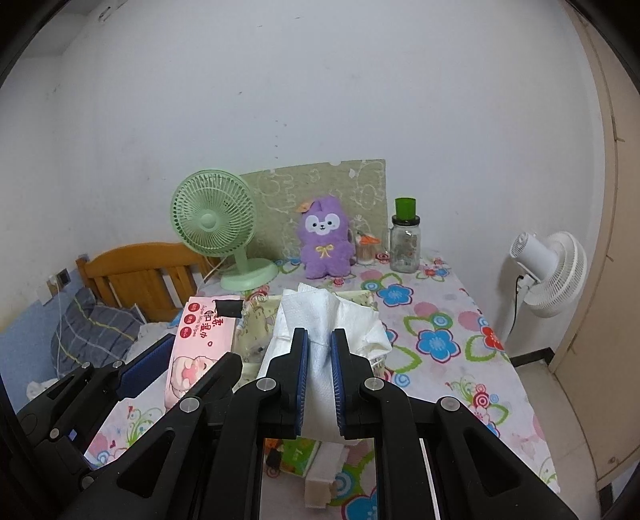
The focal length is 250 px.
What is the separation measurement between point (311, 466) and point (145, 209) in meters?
0.936

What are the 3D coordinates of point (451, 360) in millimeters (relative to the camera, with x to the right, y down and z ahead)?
(215, 139, 339)

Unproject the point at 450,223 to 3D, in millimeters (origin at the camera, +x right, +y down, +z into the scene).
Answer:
(406, -156, 671)

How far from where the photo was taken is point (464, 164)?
0.581 m

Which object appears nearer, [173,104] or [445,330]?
[445,330]

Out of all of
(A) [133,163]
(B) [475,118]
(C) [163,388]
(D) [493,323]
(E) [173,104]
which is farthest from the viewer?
(D) [493,323]

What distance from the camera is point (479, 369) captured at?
0.306 meters

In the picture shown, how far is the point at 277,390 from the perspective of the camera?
7.3cm

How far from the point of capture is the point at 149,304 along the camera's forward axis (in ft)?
2.978

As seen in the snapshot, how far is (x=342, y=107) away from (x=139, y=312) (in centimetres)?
112.2

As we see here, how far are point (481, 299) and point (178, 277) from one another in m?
1.141

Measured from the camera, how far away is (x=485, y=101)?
468 millimetres

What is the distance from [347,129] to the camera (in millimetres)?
584

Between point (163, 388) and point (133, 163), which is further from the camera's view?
point (133, 163)

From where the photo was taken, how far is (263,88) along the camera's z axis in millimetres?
536

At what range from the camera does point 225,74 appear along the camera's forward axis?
510 millimetres

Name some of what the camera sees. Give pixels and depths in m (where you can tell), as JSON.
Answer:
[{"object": "green desk fan", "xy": [214, 218], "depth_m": 0.494}, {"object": "table", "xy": [460, 320], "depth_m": 0.418}, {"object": "glass jar", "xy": [405, 248]}, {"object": "whitish block", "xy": [320, 480], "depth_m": 0.197}, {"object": "green packet", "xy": [296, 454], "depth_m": 0.225}, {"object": "purple plush toy", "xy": [326, 240], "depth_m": 0.614}]

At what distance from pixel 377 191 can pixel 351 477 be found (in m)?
0.659
